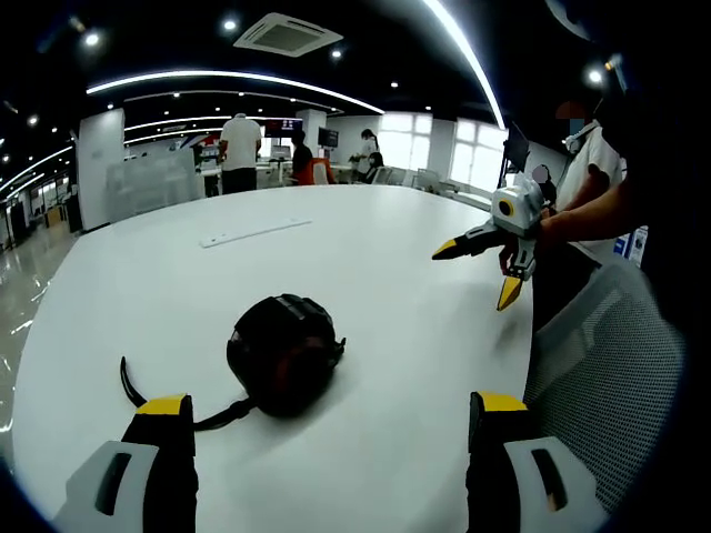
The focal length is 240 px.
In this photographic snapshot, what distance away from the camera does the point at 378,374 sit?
0.710 feet

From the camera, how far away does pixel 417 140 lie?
5.22 meters

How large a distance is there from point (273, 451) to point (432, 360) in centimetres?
18.5

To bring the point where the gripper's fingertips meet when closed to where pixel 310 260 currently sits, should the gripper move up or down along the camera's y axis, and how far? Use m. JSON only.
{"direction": "up", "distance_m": 0.095}

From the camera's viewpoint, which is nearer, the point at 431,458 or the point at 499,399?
the point at 499,399

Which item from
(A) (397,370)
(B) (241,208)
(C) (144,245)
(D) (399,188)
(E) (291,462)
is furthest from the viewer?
(D) (399,188)

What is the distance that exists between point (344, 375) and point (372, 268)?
0.23 meters

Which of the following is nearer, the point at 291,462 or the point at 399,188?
the point at 291,462

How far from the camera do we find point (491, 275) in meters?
0.45

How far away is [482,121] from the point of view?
3871 millimetres

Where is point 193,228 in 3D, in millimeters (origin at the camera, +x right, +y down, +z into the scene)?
(-399, -140, 522)

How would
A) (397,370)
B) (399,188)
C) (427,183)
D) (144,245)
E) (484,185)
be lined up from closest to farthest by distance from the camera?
(397,370) → (144,245) → (399,188) → (427,183) → (484,185)

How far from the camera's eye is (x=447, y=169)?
4937mm

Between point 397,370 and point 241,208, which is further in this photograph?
point 241,208

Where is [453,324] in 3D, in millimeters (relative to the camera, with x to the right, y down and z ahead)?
(150, 60, 293)

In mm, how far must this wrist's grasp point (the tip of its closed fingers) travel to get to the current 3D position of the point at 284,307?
74

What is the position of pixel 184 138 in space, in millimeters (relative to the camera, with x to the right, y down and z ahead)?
(-4103, -3680, 4195)

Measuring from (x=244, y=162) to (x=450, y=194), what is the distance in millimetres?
2587

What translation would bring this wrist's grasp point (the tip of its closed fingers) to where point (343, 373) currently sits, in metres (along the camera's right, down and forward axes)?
(-0.004, 0.031, 0.099)

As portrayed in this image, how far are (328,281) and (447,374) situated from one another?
21.8 centimetres

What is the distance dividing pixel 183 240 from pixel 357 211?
1.786 feet

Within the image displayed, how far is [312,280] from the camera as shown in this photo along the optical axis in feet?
1.17

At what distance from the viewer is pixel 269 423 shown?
15.9 centimetres

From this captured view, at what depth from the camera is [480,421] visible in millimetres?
70

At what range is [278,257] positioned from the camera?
0.42 m

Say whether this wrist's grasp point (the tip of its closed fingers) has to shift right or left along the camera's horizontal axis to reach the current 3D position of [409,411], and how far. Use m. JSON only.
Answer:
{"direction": "right", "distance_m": 0.055}

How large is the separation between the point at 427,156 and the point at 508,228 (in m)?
6.13
